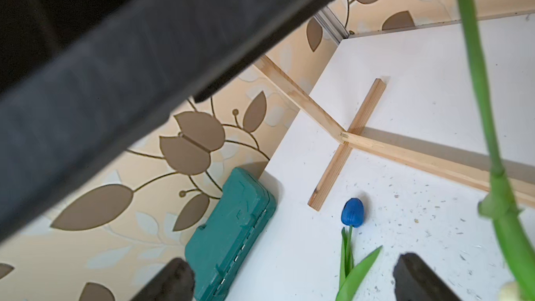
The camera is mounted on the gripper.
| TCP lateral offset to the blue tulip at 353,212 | right: 9.7 cm |
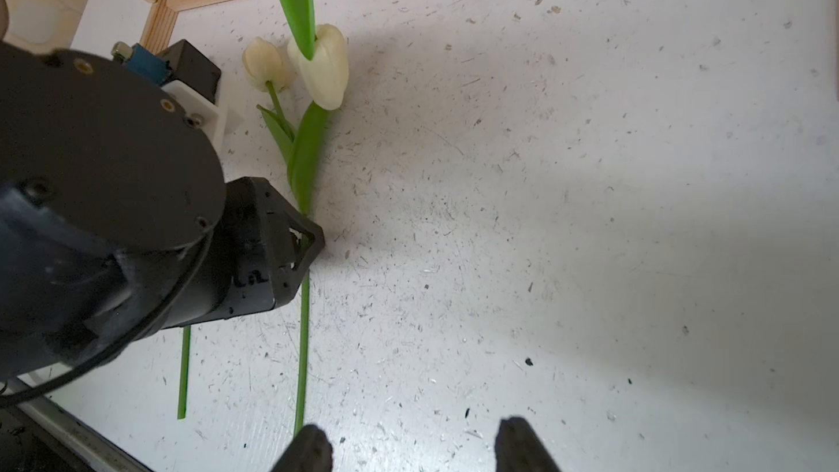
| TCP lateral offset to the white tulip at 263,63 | left: 12.9 cm |
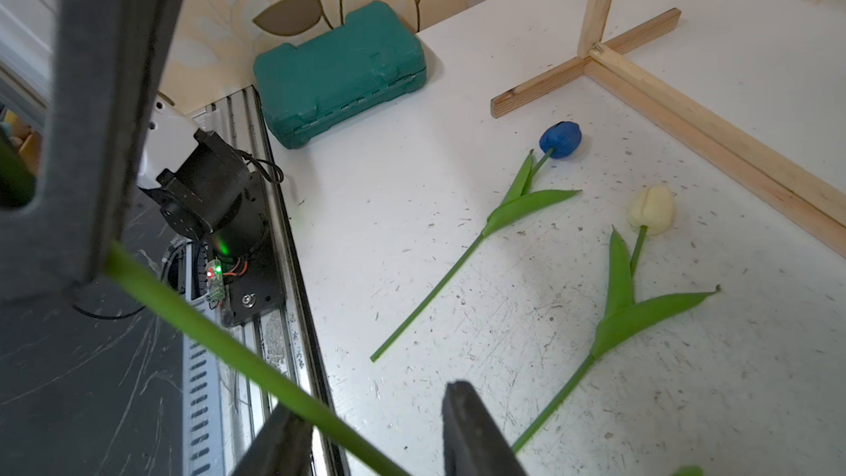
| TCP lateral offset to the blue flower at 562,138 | right: 20.3 cm |
